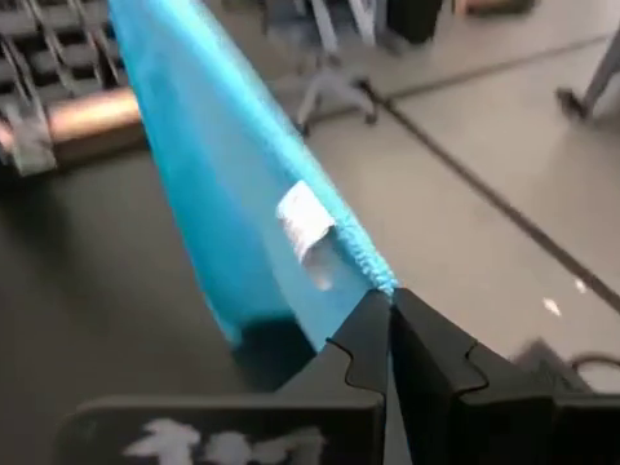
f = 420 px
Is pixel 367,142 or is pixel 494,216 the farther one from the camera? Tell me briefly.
That's pixel 367,142.

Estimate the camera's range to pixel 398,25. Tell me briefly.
Pixel 398,25 sits about 2.8 metres away.

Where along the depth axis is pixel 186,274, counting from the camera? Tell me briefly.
Around 0.5 metres.

